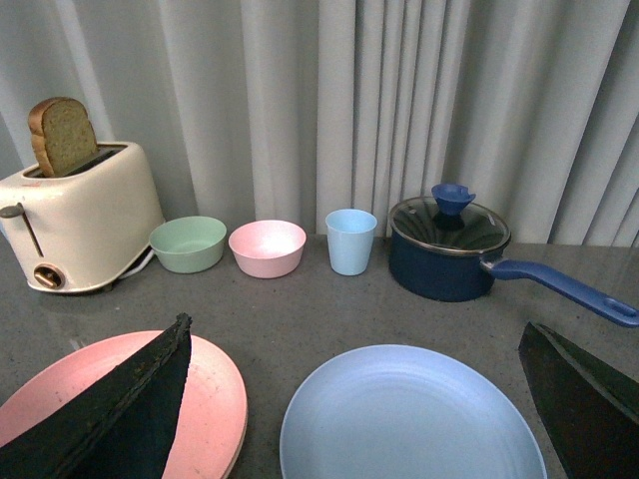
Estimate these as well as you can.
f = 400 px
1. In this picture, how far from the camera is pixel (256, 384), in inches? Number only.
17.0
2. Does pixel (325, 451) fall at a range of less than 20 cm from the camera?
no
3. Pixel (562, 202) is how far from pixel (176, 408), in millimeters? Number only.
764
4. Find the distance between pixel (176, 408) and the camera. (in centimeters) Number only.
9.1
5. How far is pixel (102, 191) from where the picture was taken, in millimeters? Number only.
534
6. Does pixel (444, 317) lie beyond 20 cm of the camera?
yes
